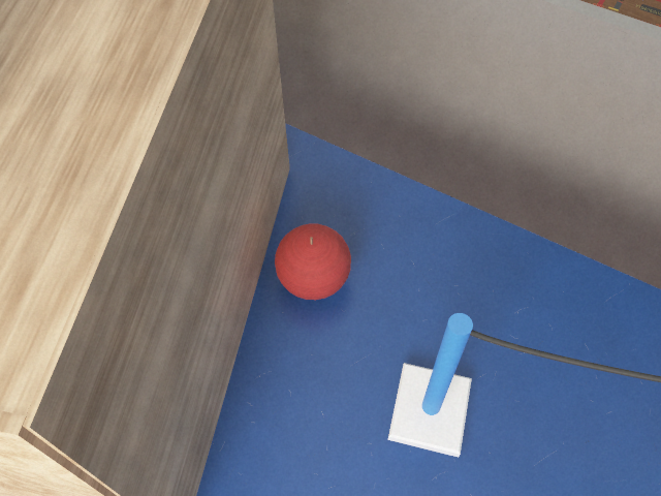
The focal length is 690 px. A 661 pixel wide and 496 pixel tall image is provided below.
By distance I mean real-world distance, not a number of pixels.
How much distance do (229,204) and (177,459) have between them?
0.210m

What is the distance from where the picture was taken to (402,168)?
1.184 m

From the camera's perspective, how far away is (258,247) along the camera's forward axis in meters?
0.720

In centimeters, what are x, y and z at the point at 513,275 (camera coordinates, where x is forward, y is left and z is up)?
(74.3, -19.5, -2.9)

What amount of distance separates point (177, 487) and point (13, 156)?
0.307 m

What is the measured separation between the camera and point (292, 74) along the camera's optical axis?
1140 millimetres

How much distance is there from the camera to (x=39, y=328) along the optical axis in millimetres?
332

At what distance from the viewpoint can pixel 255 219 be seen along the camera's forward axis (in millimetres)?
684

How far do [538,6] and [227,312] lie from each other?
50.4cm

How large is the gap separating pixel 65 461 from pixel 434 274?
18.41 inches

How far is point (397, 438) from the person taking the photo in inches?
25.28

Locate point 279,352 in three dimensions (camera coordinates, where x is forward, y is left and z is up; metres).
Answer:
(0.700, 0.052, -0.106)

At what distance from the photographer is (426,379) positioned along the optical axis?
66.9cm

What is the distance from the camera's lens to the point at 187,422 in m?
0.561

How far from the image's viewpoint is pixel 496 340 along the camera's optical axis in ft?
1.652

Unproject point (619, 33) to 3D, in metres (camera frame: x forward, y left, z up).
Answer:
(0.779, -0.320, 0.238)
